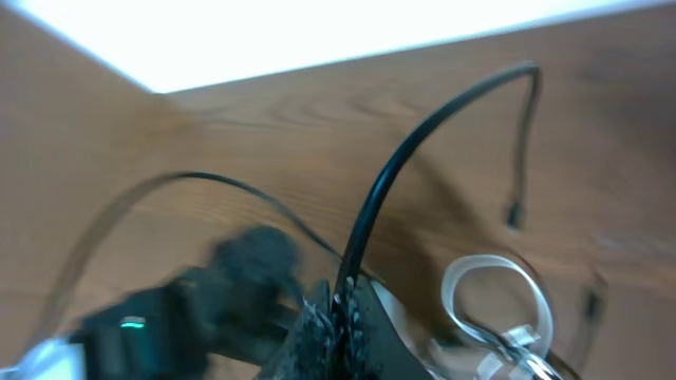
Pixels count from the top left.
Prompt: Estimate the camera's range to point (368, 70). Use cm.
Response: 62.1 centimeters

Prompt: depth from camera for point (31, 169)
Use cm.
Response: 79.7 centimeters

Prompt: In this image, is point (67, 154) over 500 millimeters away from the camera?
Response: Yep

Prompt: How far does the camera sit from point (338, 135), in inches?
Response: 23.7 inches

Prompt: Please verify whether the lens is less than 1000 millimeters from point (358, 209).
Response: Yep

